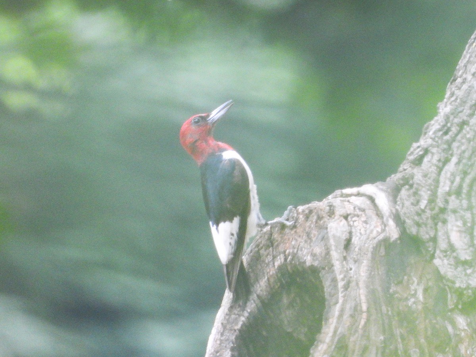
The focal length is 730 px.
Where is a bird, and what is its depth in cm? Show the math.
Location: (226, 194)
Edge pixels: (204, 113), (247, 293)
Apparent size = √((247 − 204)² + (293 − 113)²) = 185 px
Physical size ≈ 19.0 cm
Distance = focal length × physical size ÷ apparent size = 730 × 19.0 ÷ 185 = 75.0 cm
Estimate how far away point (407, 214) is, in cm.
58.4
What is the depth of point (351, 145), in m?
0.736
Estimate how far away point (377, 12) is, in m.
0.732
